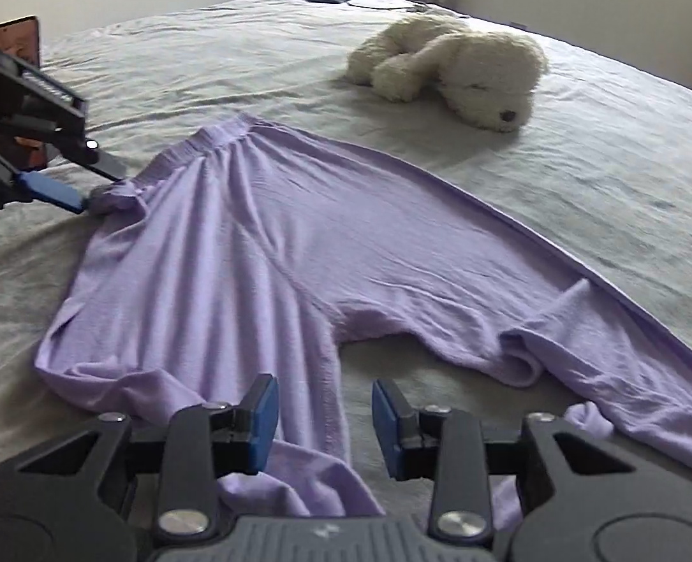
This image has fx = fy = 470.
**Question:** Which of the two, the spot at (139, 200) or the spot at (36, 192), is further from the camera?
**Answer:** The spot at (139, 200)

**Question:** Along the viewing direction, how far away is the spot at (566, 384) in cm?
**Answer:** Roughly 23.4 centimetres

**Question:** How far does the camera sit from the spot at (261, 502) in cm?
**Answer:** Roughly 14.5 centimetres

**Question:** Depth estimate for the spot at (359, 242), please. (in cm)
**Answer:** Roughly 32.5 centimetres

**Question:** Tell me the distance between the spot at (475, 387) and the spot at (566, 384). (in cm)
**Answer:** Roughly 5.2 centimetres

